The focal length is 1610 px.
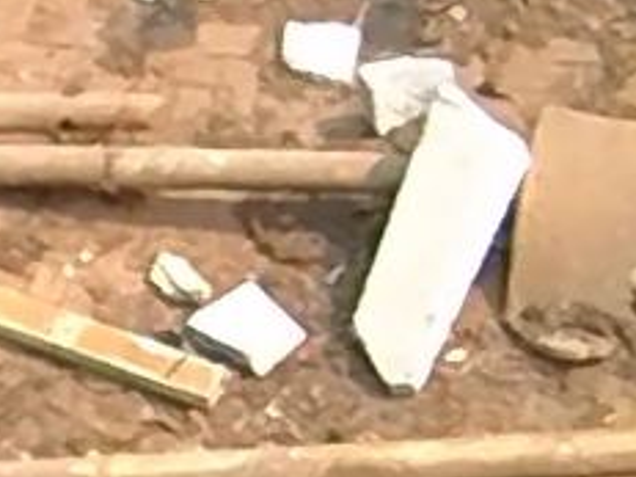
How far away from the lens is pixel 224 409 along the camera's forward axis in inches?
56.20

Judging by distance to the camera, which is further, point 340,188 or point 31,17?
point 31,17

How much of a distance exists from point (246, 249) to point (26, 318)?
0.704 ft

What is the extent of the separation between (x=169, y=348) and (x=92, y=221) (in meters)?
0.182

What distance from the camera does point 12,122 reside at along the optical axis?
1591 mm

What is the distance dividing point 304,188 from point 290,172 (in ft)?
0.071

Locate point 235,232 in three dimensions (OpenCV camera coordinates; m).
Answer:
(-0.079, -0.005, 1.556)

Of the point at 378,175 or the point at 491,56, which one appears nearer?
the point at 378,175

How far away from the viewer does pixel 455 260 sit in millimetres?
1417

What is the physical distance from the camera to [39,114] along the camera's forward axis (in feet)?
5.220

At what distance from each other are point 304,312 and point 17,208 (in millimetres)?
303

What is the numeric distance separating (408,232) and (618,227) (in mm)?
193

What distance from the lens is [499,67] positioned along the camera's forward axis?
1680 millimetres

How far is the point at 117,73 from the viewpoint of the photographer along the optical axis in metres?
1.703

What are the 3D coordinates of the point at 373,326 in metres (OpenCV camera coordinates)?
(0.049, 0.078, 1.436)

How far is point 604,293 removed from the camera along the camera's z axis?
1.435 m

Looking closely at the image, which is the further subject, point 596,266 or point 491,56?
point 491,56

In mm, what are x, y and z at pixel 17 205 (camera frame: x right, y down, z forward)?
(-287, -32, 1571)

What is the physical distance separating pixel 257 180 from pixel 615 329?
1.208ft

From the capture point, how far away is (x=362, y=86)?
1644 millimetres

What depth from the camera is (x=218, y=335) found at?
1472 millimetres
